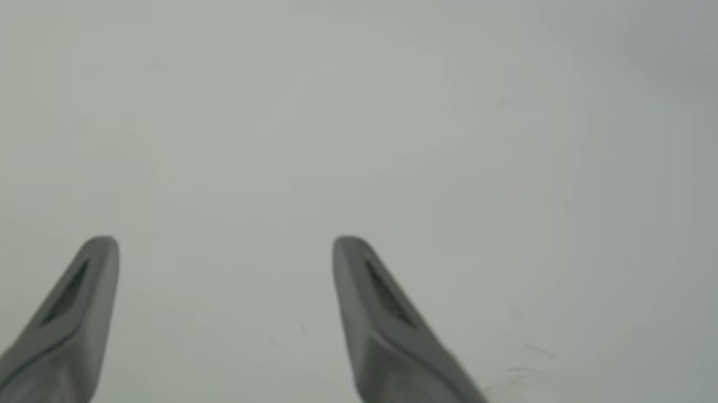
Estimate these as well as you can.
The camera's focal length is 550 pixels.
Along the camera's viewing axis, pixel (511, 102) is 22 inches out.
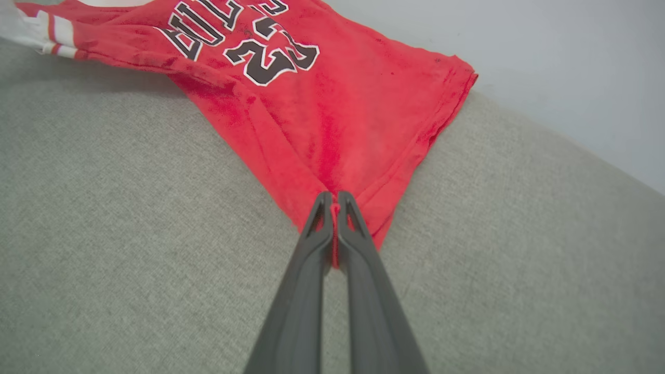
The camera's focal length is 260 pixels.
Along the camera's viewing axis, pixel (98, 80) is 9 inches out.
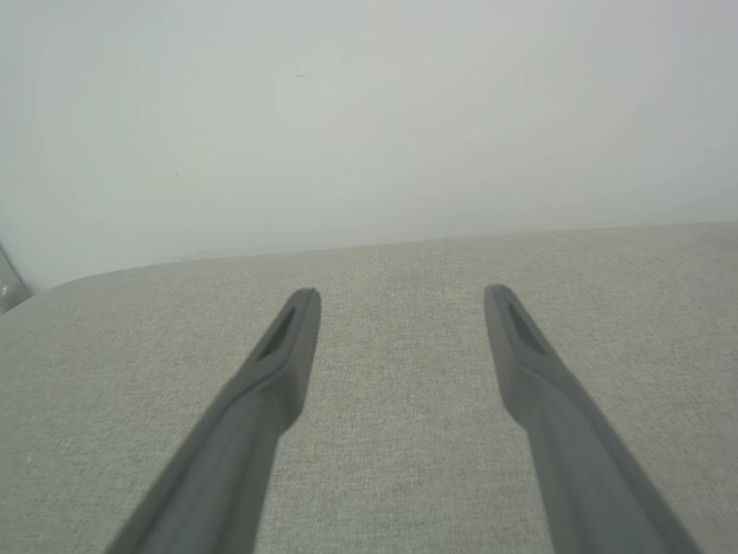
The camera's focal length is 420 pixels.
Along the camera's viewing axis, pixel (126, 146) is 25 inches out.
